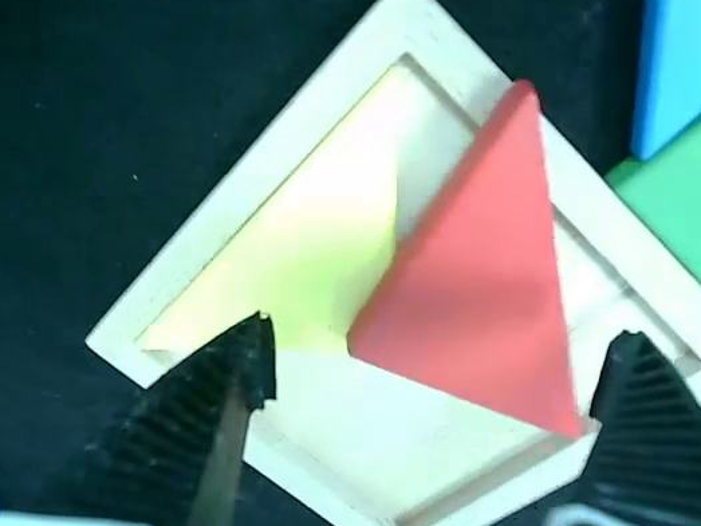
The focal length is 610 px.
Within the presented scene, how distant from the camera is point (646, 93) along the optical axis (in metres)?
0.13

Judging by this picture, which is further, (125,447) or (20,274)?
(20,274)

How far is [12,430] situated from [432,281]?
0.469ft

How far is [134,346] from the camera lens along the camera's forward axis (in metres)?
0.17

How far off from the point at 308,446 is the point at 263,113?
10.5cm

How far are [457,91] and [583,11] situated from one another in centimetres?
2.9

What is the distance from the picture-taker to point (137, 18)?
12.8 centimetres

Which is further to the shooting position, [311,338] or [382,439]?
[382,439]

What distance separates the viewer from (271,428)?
0.19m

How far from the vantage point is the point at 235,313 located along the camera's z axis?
0.534ft

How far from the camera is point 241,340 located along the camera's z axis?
4.66 inches

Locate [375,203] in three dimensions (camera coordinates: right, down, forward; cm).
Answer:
(0.6, -1.4, 14.7)

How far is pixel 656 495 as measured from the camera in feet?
0.28

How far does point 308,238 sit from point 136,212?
0.145 feet

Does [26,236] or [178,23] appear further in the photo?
[26,236]

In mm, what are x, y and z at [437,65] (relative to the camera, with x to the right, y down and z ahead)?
(18, -42, 130)

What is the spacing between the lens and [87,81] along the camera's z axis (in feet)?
0.44

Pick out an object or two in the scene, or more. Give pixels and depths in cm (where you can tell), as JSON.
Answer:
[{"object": "yellow triangle", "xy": [308, 262], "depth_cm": 15.5}, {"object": "red triangle", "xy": [475, 287]}, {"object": "square wooden tray", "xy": [249, 195], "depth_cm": 14.6}]
